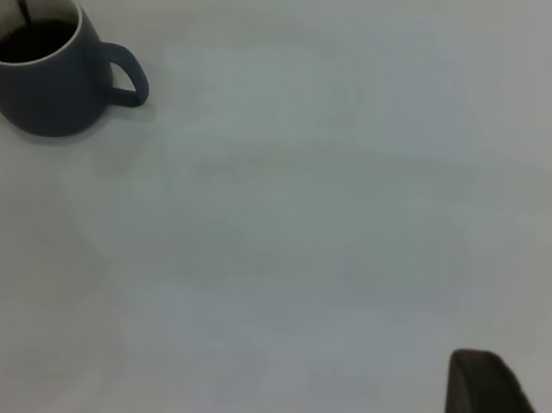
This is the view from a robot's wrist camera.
Question: Compute the depth of the whole cup at (x=44, y=68) in camera coordinates. Give it in inches.
Answer: 20.0 inches

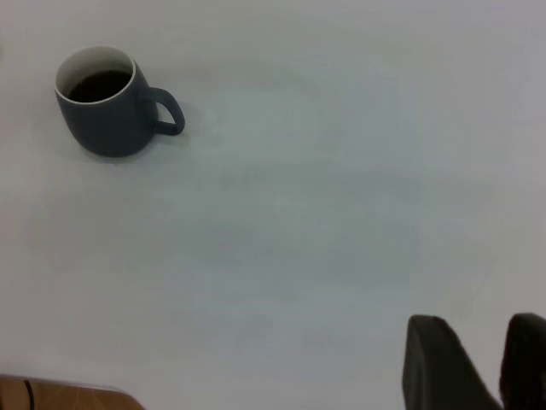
Question: Compute the depth of the cup at (x=107, y=102) in camera coordinates. Give it in inches.
Answer: 19.9 inches

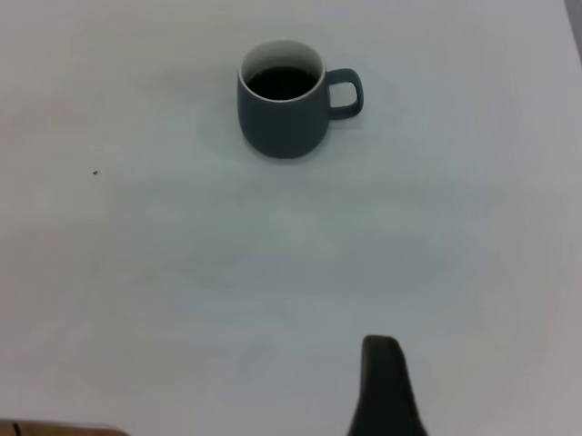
Question: Compute the depth of the surface at (x=72, y=72) in camera coordinates. Give it in inches.
Answer: 25.7 inches

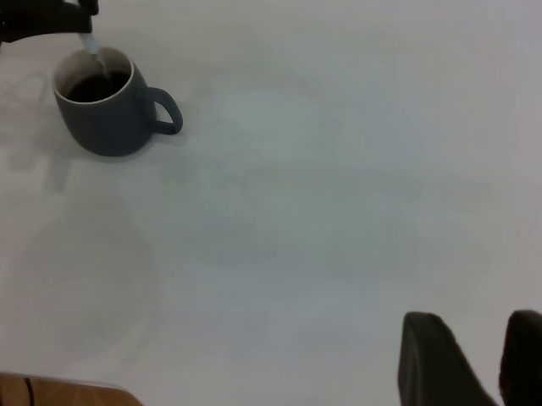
Question: Compute the depth of the surface at (x=212, y=259) in camera coordinates. Give it in inches.
Answer: 20.6 inches

